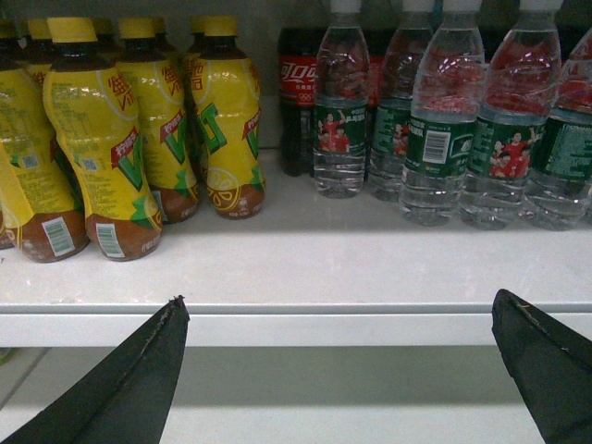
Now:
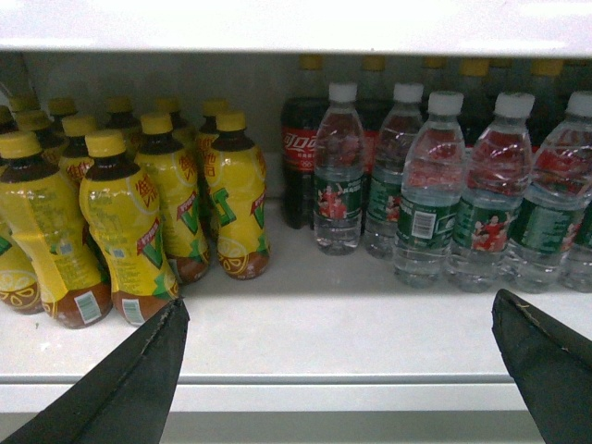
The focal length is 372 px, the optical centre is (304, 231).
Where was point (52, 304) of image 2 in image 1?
[16, 230]
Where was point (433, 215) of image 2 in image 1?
[447, 135]
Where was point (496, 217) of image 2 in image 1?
[519, 135]
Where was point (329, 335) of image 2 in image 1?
[331, 268]
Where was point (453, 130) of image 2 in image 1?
[471, 32]
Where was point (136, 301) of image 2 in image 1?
[112, 225]
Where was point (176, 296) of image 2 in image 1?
[159, 228]
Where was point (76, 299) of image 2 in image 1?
[44, 224]
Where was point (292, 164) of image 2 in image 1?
[290, 98]
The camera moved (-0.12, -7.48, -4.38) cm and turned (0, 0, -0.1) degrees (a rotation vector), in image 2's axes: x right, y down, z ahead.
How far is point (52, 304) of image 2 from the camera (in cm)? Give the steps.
In image 1: (16, 230)
Lens distortion: small
Without the rotation = (16, 230) rotated by (0, 0, 0.1) degrees = (16, 229)
Shift in y = 229 − 304 = -75 px
Pixels from centre = 229 − 231 = -2 px
Depth = (focal length × move down − pixels from centre × move ahead) ÷ shift = (372 × (-7.48) − (-2) × (-4.38)) ÷ (-75) = (-2782.56 − 8.76) ÷ (-75) = -2791.32 ÷ (-75) = 37.2 cm
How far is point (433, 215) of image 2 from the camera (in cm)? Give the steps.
In image 1: (447, 135)
Lens distortion: small
Without the rotation = (447, 135) rotated by (0, 0, 0.1) degrees = (447, 135)
Shift in y = 135 − 215 = -80 px
Pixels from centre = 135 − 231 = -96 px
Depth = (focal length × move down − pixels from centre × move ahead) ÷ shift = (372 × (-7.48) − (-96) × (-4.38)) ÷ (-80) = (-2782.56 − 420.48) ÷ (-80) = -3203.04 ÷ (-80) = 40.0 cm
